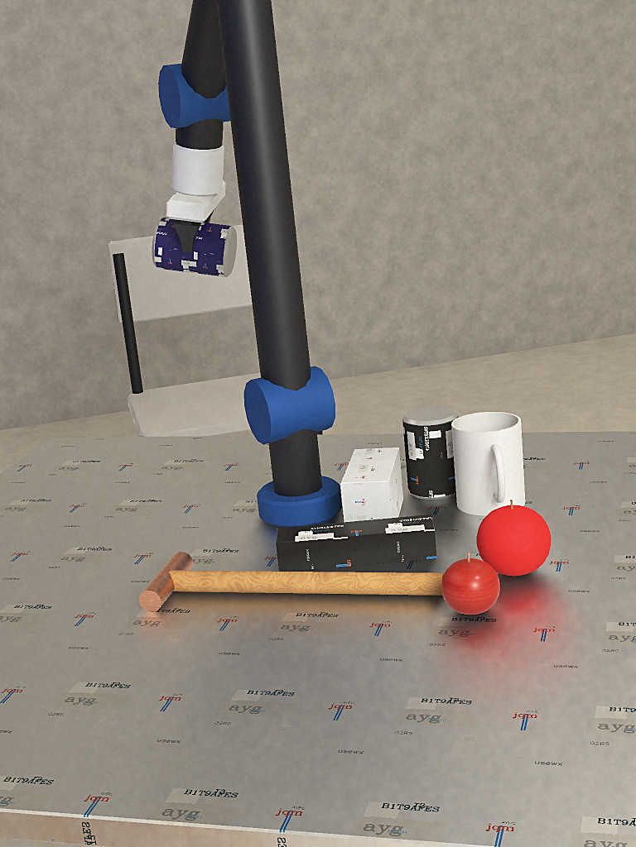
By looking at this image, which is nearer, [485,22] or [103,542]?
[103,542]

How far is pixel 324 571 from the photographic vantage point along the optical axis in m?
1.462

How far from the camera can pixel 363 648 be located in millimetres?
1329

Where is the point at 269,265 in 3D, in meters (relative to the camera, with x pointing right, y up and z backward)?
(-0.060, 0.195, -1.596)

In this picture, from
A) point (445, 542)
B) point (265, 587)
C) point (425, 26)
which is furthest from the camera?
point (425, 26)

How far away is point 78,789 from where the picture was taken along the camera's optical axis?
3.688 feet

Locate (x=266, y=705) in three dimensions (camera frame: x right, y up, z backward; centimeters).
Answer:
(-4.9, -26.9, -123.4)

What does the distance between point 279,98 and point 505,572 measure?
625mm

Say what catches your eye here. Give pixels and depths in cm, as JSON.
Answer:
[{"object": "hammer", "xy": [281, 582], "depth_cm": 146.3}]

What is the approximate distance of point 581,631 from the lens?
1317 millimetres

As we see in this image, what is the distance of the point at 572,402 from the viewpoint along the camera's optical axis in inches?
175.13

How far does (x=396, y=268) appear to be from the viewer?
196.43 inches

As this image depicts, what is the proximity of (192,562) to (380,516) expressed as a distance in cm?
23.9

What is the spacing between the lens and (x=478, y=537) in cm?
145.7

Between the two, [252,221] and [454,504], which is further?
[454,504]

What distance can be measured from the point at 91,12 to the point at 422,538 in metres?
3.487

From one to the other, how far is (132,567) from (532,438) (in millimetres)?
659

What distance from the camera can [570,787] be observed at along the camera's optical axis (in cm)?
105.6
